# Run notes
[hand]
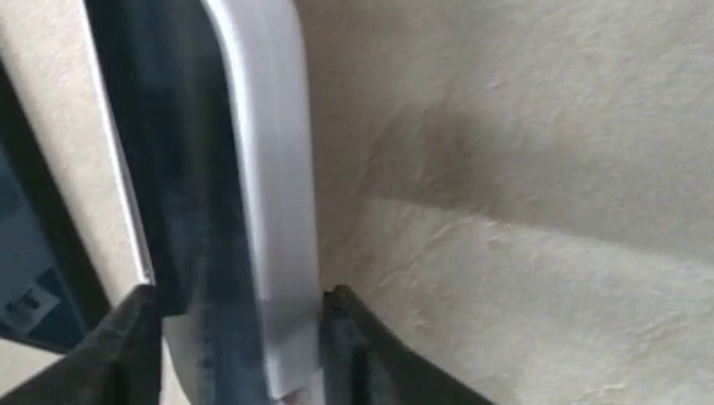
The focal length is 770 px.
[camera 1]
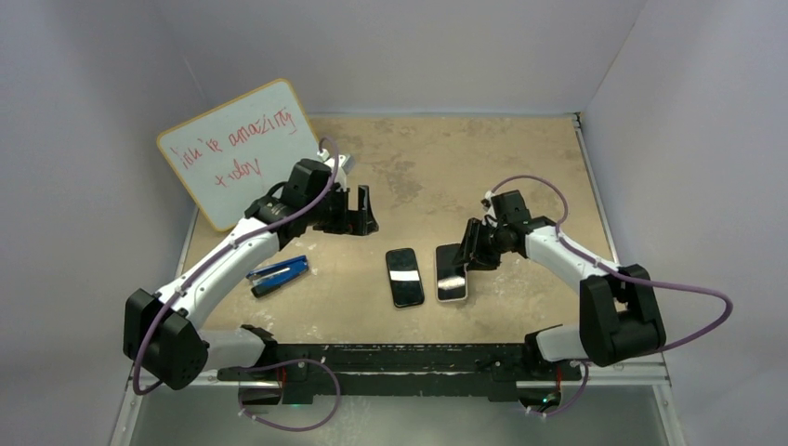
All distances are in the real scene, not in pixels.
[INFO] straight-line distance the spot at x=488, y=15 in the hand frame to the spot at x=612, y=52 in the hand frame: 0.8 inches.
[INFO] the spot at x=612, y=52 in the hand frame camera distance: 5.1 inches.
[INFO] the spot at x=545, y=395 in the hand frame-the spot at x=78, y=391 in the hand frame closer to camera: The spot at x=78, y=391 in the hand frame.
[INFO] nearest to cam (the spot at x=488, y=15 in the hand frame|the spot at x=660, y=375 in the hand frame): The spot at x=488, y=15 in the hand frame.
